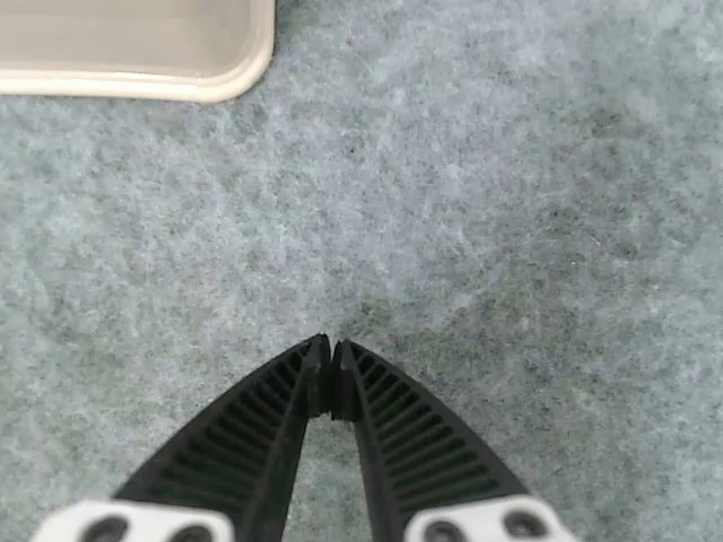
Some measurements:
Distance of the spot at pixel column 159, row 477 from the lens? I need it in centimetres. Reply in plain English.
The spot at pixel column 159, row 477 has a depth from the camera of 8.3 centimetres.
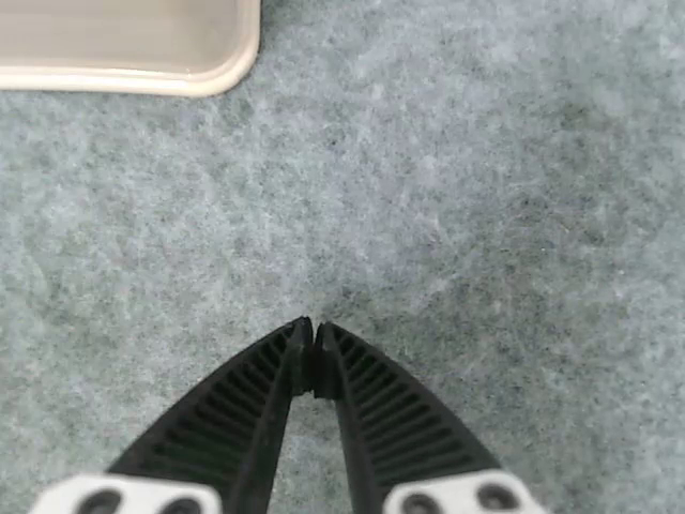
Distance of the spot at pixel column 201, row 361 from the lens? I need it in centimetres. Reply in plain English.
The spot at pixel column 201, row 361 has a depth from the camera of 14.1 centimetres.
